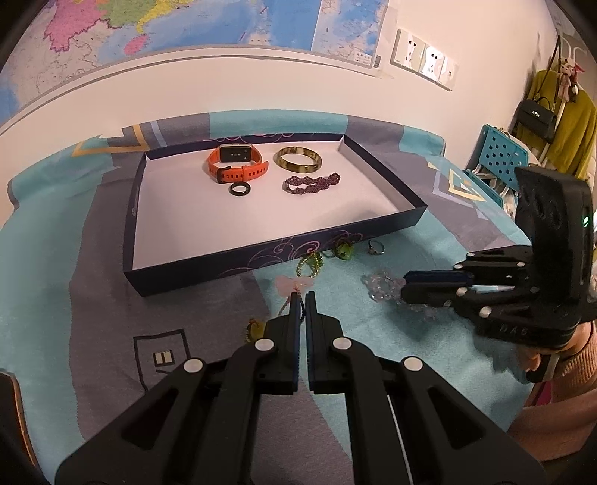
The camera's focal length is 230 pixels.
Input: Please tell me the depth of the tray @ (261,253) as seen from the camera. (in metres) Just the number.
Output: 0.164
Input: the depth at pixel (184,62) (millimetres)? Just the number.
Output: 224
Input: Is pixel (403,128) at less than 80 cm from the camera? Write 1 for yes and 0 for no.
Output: 1
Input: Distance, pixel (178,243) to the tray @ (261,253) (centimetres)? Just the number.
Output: 7.7
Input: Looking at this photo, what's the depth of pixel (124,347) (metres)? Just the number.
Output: 0.109
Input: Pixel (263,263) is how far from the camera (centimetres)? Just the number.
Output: 17.4
